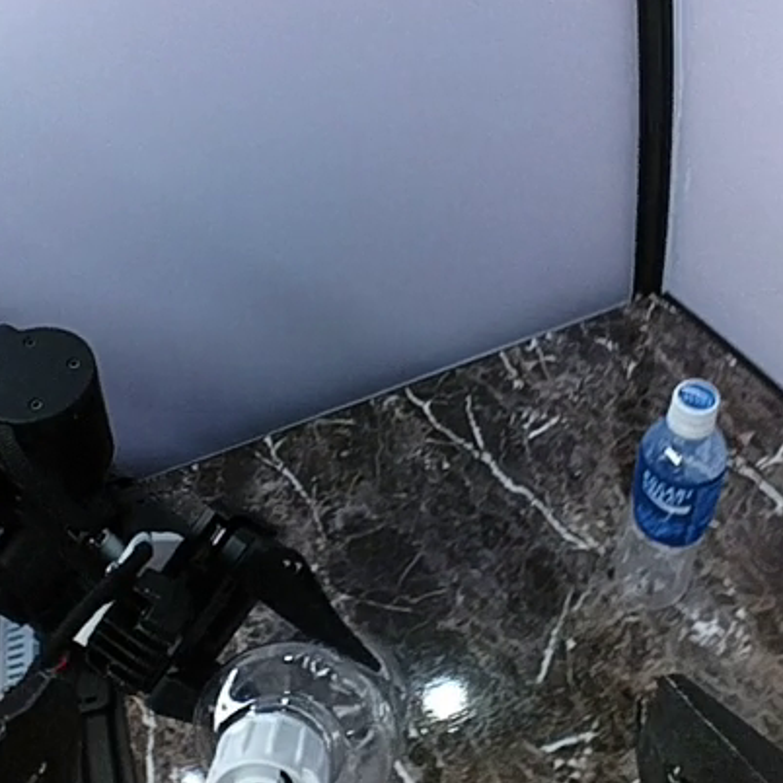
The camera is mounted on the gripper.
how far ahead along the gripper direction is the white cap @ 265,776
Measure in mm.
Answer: 29 mm
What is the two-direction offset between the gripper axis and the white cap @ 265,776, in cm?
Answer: Left 2.4 cm; down 6.8 cm
